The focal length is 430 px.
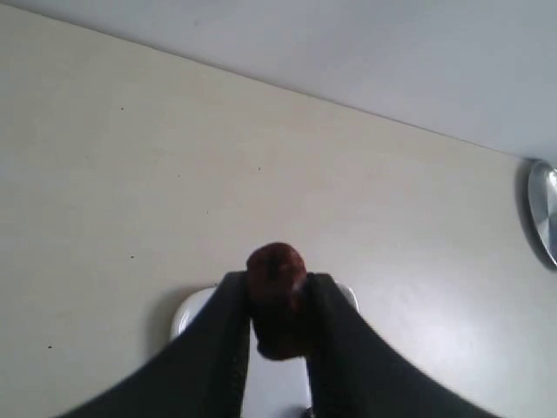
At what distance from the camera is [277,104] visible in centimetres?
44.5

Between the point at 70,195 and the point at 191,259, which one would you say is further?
the point at 191,259

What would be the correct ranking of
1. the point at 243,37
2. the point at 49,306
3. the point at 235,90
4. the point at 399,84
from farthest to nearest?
the point at 399,84
the point at 235,90
the point at 243,37
the point at 49,306

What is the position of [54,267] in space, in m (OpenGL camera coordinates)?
(-0.147, -0.052, -0.285)

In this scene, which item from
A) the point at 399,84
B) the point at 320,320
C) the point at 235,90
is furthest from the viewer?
the point at 399,84

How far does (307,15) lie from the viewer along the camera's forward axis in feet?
1.145

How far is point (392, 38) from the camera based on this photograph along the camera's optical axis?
0.389 metres

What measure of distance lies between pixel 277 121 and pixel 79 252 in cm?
22.7

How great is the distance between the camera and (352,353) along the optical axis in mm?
77

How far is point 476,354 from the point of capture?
21.22 inches

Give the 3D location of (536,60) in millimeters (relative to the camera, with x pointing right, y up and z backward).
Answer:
(268, 133, -447)

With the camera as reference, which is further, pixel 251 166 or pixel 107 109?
pixel 251 166

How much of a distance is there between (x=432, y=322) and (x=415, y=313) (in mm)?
30

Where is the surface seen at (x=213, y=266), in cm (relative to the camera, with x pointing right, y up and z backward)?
(-5.3, -6.4, -35.4)

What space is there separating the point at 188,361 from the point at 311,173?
0.381 meters

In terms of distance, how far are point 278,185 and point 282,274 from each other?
1.028ft

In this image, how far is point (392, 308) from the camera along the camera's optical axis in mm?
468

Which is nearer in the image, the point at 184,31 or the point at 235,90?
the point at 184,31

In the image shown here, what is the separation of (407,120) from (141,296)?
0.408m

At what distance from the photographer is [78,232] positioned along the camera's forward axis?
11.78 inches

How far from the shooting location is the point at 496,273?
616 millimetres

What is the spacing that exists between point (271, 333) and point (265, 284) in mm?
12

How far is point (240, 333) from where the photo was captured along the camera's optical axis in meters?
0.095
